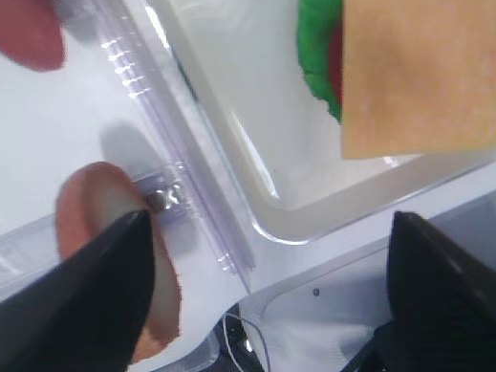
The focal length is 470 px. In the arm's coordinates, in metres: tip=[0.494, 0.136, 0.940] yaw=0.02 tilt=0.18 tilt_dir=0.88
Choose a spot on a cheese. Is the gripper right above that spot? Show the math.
Cheese: at (427, 44)
Going straight down, the gripper lands at: (236, 105)
Error right in the image ≈ 0.089 m
Error up in the image ≈ 0.038 m
Image right, in the arm's axes = (cos(yaw), sin(yaw)) = (cos(0.02), sin(0.02)) = (1.000, 0.020)
Image up, in the arm's axes = (-sin(yaw), cos(yaw)) = (-0.020, 1.000)
Move = error right * image right + error up * image up = 0.089 * (1.000, 0.020) + 0.038 * (-0.020, 1.000) = (0.088, 0.040) m
Goal = tip + move = (0.494, 0.136) + (0.088, 0.040) = (0.582, 0.176) m
Distance to move = sqrt(0.088^2 + 0.040^2) = 0.097 m
Lined up (within 0.02 m)? 0.097 >= 0.02, so no
